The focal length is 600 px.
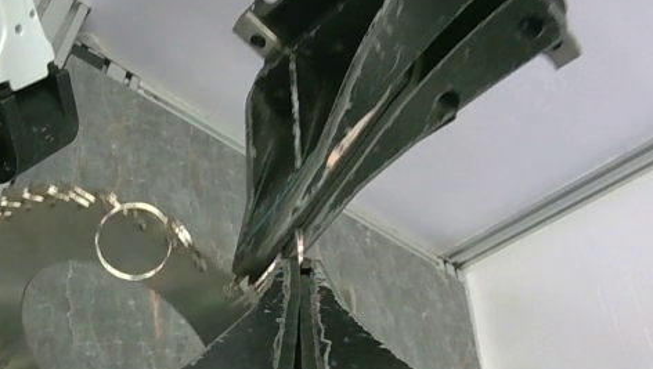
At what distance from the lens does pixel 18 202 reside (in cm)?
18.3

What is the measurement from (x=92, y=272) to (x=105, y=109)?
0.658ft

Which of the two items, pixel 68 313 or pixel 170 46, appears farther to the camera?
pixel 170 46

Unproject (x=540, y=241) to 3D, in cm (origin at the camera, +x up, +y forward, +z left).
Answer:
(-9.2, 97.3, -34.4)

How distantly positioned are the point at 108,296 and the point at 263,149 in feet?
1.265

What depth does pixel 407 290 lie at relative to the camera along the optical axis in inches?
34.46

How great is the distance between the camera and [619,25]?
2.418 ft

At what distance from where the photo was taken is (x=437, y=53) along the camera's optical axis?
183mm

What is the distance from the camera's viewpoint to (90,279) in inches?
20.66

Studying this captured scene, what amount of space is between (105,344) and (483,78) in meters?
0.432

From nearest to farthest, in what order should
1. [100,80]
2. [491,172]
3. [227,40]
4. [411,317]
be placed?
1. [100,80]
2. [227,40]
3. [411,317]
4. [491,172]

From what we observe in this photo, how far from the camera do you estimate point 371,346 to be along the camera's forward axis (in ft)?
0.297

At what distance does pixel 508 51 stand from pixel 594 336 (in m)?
0.766

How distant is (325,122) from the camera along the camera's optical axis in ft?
0.637

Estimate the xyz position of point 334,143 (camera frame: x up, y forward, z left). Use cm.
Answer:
(1.2, 17.6, -0.2)

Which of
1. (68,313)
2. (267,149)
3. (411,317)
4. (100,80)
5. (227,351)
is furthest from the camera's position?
(411,317)

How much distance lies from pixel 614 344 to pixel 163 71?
0.702 meters

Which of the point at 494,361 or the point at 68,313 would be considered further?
the point at 494,361

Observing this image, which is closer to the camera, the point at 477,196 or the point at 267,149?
the point at 267,149

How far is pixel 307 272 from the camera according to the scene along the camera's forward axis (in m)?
0.135

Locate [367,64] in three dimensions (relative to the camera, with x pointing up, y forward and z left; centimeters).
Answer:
(3.5, 17.6, -1.2)

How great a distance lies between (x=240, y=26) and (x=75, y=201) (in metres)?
0.088

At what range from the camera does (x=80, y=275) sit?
52.1cm
